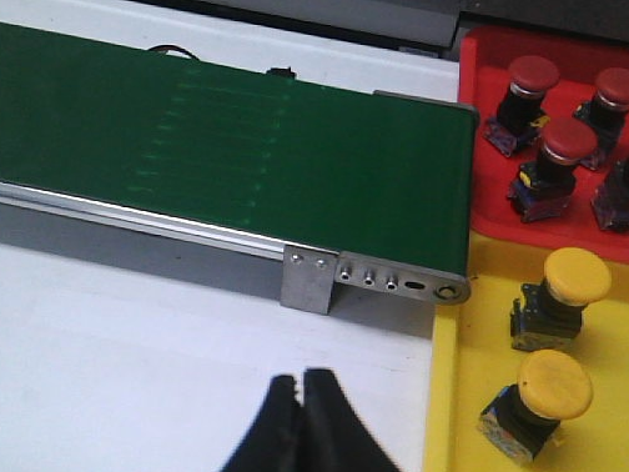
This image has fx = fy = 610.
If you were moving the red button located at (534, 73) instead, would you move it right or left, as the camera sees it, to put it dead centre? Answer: left
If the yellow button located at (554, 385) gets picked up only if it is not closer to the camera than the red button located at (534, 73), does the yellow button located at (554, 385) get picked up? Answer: no
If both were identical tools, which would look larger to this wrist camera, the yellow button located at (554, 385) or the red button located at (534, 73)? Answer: the yellow button
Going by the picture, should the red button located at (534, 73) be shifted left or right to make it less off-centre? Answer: left
